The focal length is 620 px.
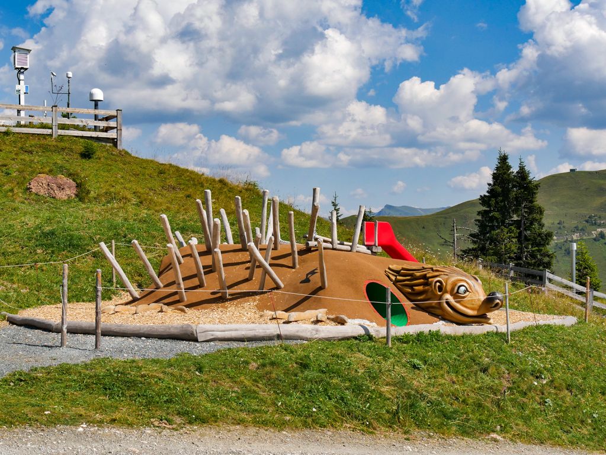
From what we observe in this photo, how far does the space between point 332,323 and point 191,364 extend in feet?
10.6

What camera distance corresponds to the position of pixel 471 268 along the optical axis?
77.8 feet

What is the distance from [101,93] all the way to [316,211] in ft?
71.7

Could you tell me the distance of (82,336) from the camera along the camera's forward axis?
38.4 ft

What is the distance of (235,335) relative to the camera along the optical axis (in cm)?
1098

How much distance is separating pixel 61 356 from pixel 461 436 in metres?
6.28

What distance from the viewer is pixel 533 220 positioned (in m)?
38.1

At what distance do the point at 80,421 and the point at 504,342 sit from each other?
7.90 m

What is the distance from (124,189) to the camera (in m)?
25.6

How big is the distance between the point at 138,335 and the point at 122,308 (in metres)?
1.83

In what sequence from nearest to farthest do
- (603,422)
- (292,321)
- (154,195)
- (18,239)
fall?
1. (603,422)
2. (292,321)
3. (18,239)
4. (154,195)

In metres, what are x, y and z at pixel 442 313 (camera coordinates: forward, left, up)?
(12.41, -2.81, -1.73)

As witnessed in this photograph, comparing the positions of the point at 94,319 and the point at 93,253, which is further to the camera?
the point at 93,253

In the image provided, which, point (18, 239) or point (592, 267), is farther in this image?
point (592, 267)

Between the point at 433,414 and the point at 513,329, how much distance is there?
481 centimetres

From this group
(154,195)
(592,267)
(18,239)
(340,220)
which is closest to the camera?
(18,239)

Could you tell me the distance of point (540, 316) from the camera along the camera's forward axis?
50.5 feet

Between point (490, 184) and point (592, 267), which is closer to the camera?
point (490, 184)

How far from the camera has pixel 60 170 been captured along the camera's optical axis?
83.6ft

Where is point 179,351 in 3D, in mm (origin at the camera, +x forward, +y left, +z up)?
(10375, 2086, -2091)

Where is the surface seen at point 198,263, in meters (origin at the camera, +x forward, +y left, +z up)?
(13.20, 2.25, -0.78)

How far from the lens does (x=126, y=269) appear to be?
18.5 metres

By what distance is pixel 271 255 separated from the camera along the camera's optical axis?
13922mm
